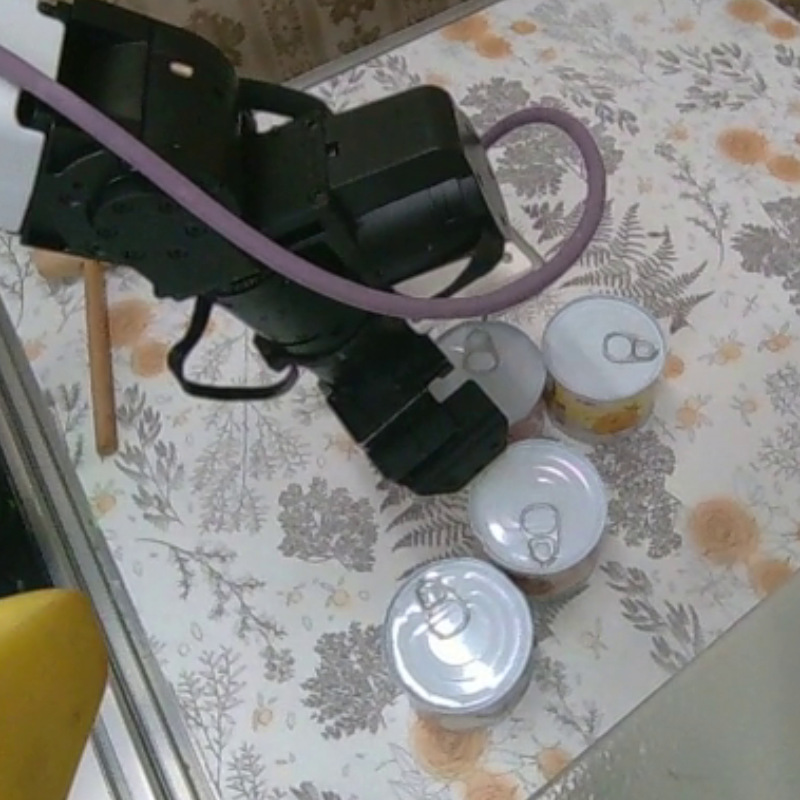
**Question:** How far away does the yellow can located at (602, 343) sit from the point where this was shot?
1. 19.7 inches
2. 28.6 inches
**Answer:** 1

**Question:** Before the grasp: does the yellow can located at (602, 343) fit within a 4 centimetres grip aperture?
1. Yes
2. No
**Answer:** 2

